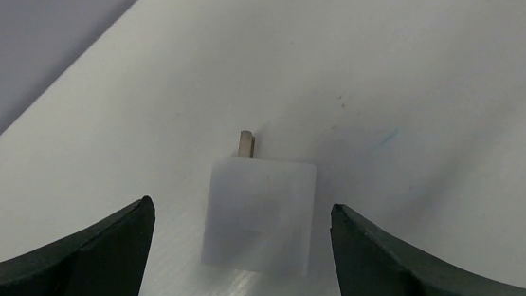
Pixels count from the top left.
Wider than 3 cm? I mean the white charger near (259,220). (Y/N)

Y.

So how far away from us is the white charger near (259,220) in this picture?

212 mm.

